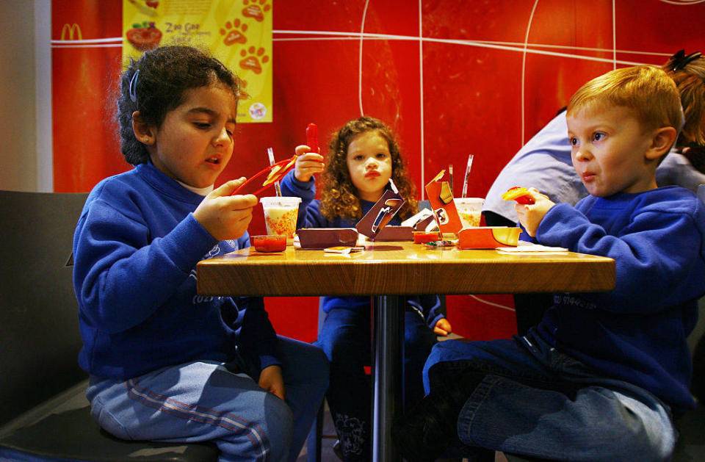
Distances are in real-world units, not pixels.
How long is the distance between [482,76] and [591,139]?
176cm

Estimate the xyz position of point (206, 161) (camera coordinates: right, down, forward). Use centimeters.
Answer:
(-39, -19, 122)

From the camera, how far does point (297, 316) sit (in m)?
2.88

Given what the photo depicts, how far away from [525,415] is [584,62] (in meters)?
2.63

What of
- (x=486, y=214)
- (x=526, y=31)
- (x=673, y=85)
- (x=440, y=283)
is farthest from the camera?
(x=526, y=31)

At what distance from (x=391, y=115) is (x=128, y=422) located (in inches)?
91.9

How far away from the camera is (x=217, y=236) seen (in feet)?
3.04

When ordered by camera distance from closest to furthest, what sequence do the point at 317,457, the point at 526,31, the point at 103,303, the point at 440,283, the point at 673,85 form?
the point at 440,283
the point at 103,303
the point at 673,85
the point at 317,457
the point at 526,31

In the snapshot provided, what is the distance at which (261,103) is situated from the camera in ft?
9.29

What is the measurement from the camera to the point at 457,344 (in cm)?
120

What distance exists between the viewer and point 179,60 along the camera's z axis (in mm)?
1215

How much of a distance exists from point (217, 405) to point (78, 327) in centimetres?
68

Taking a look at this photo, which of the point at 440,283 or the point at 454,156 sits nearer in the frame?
the point at 440,283

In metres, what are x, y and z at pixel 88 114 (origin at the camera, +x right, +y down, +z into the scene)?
(-1.71, -0.75, 2.93)

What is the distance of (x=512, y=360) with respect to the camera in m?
1.14

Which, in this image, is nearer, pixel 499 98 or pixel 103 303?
pixel 103 303

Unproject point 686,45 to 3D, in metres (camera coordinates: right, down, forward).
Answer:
(2.03, -1.13, 2.76)

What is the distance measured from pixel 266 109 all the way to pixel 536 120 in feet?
5.53

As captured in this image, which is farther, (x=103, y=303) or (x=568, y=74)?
(x=568, y=74)

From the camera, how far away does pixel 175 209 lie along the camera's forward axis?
3.86 ft

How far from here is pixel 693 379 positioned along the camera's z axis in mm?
1285

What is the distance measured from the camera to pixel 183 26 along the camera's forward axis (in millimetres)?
2836

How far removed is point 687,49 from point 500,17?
1155 mm
